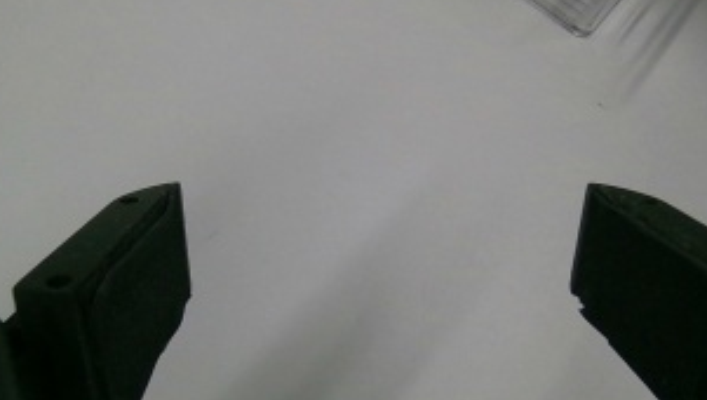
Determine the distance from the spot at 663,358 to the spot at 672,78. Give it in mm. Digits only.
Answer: 262
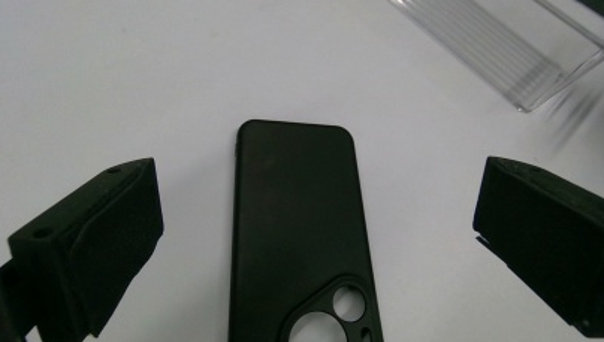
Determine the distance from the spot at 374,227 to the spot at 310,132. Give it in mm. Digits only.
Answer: 74
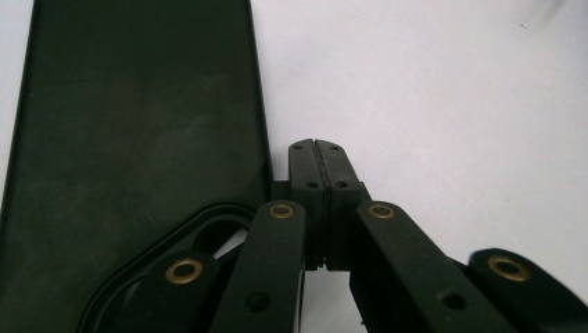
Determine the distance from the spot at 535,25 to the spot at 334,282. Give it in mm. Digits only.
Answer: 194
